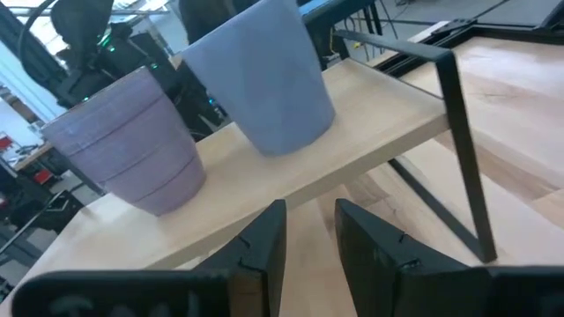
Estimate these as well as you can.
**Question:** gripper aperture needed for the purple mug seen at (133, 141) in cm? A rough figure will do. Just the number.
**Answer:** 8

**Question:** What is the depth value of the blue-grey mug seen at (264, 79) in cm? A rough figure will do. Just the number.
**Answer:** 18

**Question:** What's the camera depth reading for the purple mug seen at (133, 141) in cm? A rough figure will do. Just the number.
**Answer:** 20

